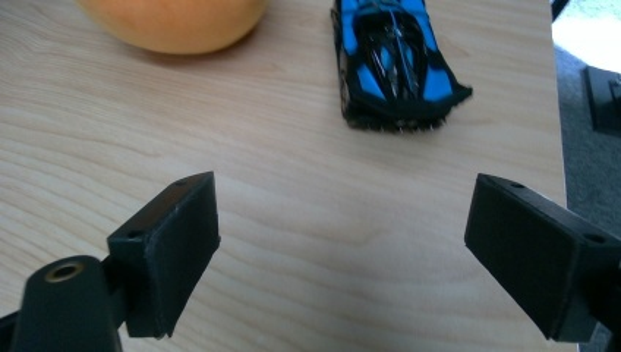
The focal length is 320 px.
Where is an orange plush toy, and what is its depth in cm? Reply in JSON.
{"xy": [176, 22], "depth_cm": 18.6}
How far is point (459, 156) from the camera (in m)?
0.189
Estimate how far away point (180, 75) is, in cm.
22.2
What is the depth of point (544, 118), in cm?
20.5
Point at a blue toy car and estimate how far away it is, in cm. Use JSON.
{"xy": [393, 62], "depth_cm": 18.5}
